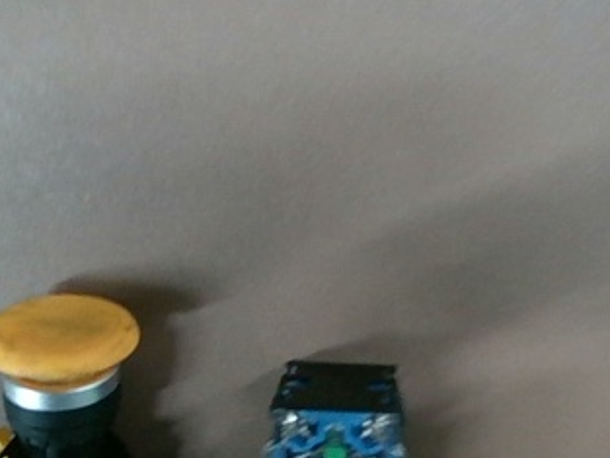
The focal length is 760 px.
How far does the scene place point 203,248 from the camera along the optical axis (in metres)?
0.214

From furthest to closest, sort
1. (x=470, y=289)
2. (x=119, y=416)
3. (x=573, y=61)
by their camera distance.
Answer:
(x=119, y=416) > (x=470, y=289) > (x=573, y=61)

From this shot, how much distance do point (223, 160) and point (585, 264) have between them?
10.3cm

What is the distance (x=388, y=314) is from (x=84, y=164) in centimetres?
9.2

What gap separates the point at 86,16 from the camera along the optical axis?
200 mm

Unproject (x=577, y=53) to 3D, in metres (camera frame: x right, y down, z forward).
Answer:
(0.070, -0.045, 0.186)

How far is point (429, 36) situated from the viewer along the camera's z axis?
0.190m

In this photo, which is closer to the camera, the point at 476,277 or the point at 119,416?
the point at 476,277

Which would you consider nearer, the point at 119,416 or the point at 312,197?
the point at 312,197

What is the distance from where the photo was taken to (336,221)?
0.207 meters

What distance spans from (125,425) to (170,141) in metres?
0.089

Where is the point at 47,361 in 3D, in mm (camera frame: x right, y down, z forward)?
(-63, 33, 195)

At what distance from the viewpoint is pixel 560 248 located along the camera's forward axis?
201 mm

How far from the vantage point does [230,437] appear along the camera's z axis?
0.231 meters

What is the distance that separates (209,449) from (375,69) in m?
0.124

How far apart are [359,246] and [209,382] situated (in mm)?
62

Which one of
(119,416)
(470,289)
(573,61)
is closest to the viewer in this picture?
(573,61)

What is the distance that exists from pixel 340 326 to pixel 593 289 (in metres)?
0.072

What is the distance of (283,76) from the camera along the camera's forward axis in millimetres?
198

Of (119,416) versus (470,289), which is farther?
(119,416)

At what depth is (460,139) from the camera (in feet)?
0.644

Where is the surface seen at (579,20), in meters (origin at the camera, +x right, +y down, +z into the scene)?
(0.069, -0.053, 0.184)

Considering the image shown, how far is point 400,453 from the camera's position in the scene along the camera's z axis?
0.195 metres
